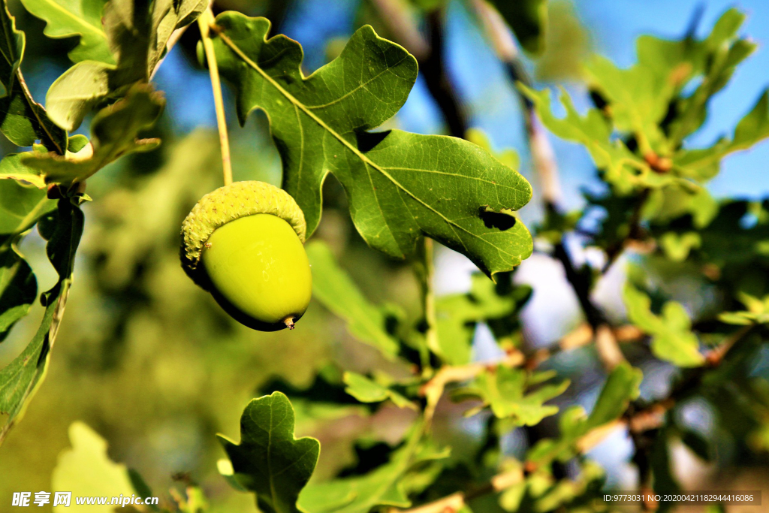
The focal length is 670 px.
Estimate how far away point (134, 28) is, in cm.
10.3
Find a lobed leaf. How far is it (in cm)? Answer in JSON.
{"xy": [369, 160], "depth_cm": 12.7}
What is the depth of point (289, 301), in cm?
11.8
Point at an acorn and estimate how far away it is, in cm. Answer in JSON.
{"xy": [250, 253], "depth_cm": 12.0}
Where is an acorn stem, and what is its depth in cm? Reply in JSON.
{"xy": [216, 89], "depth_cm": 12.0}
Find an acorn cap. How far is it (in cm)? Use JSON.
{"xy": [232, 211], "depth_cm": 12.6}
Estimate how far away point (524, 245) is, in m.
0.124
